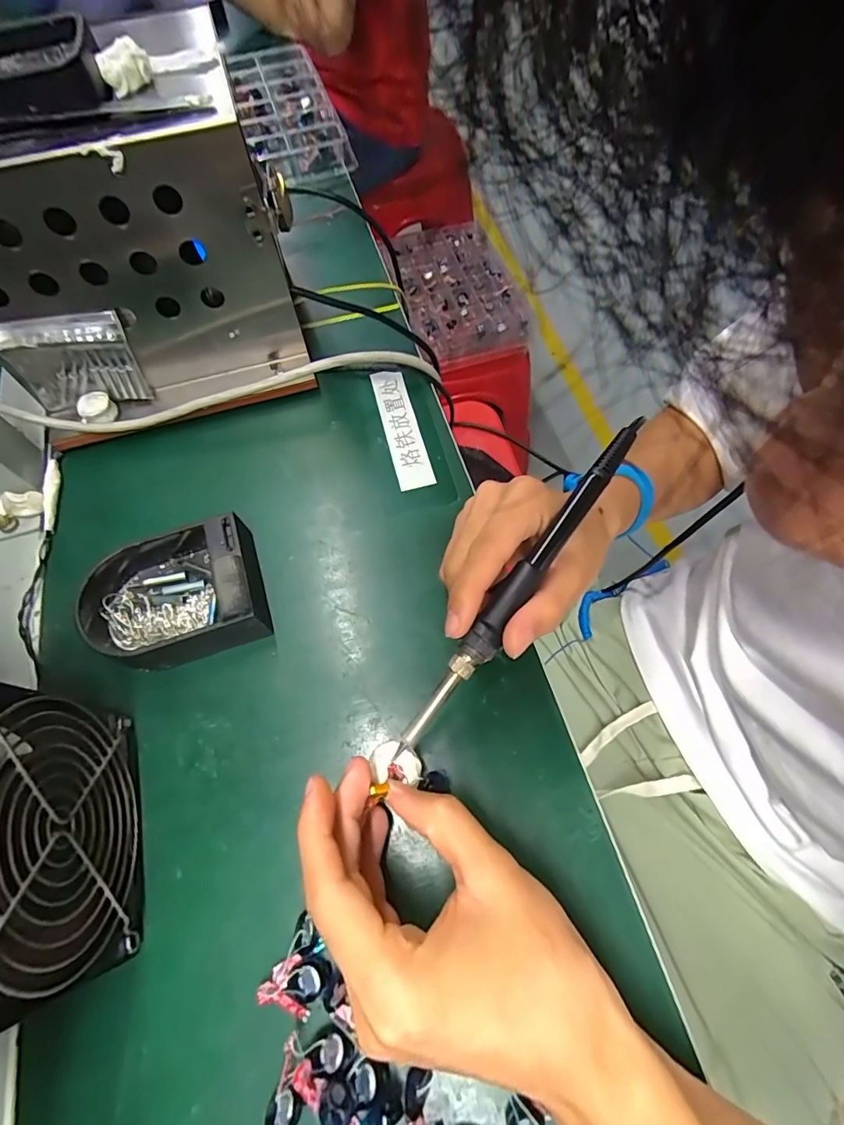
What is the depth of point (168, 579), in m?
0.284
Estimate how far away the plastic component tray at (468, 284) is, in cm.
87.9
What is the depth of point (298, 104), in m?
0.548
